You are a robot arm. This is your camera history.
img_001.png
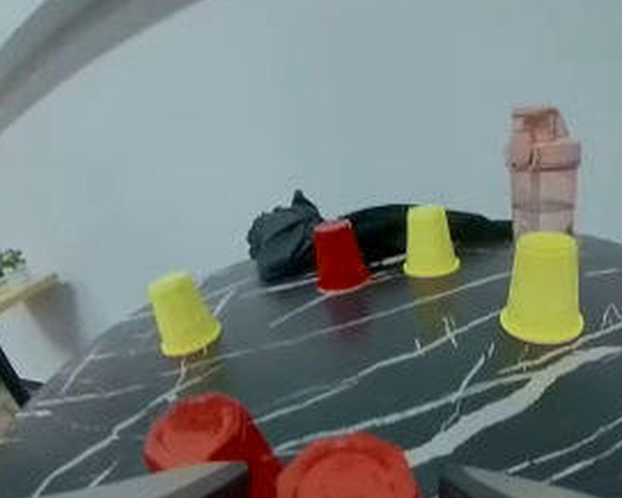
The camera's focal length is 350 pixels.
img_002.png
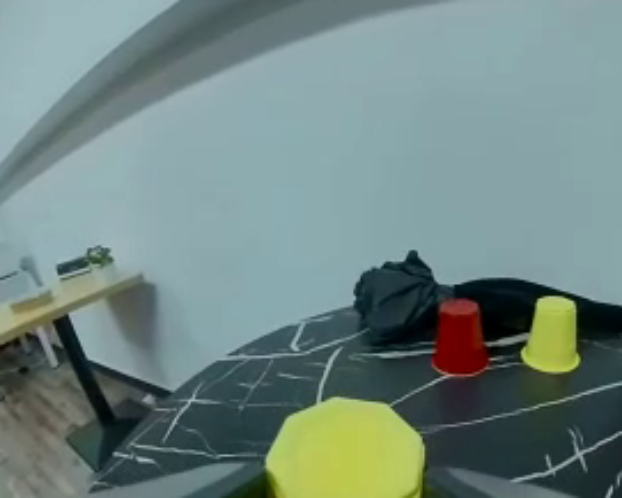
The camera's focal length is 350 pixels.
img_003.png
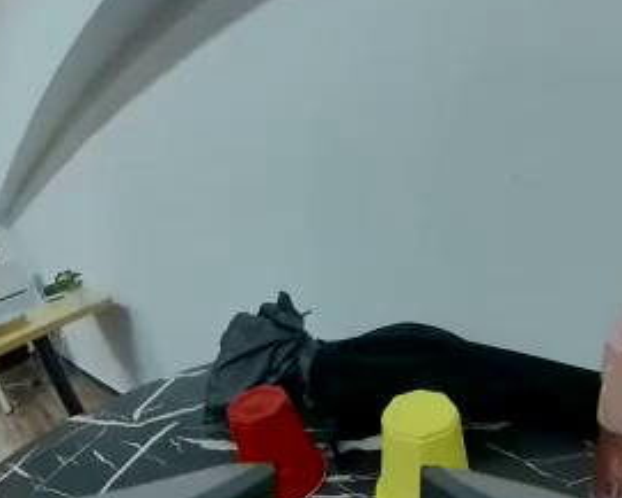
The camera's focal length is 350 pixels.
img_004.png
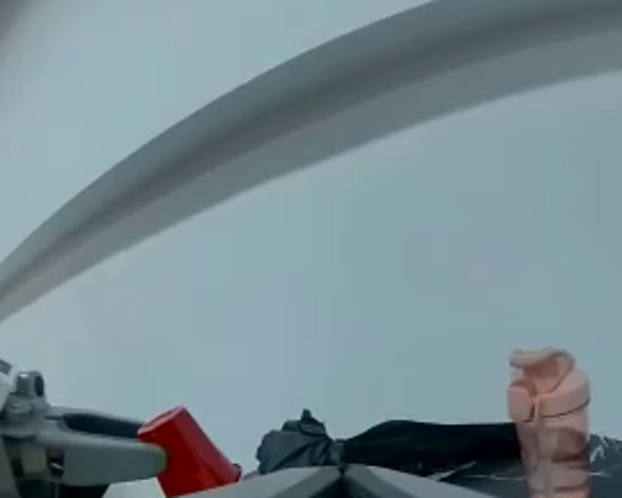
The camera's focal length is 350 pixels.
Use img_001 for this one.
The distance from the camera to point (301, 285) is 47.5 centimetres.
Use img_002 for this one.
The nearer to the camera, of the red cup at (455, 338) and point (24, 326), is the red cup at (455, 338).
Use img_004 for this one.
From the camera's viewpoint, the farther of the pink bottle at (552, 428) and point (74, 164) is point (74, 164).
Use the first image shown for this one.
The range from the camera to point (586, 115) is 57.6 centimetres.
